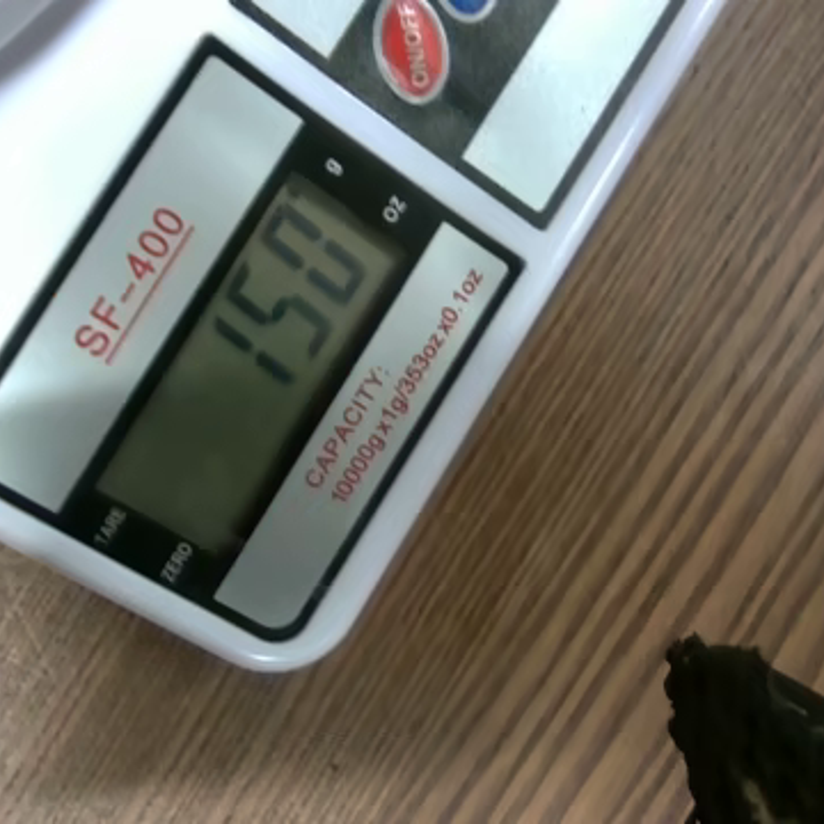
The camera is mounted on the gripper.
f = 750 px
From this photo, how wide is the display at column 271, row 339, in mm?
Looks like 21 mm.
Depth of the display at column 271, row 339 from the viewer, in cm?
Maybe 10.5 cm.
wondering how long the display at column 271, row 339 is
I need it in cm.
Maybe 5.1 cm.
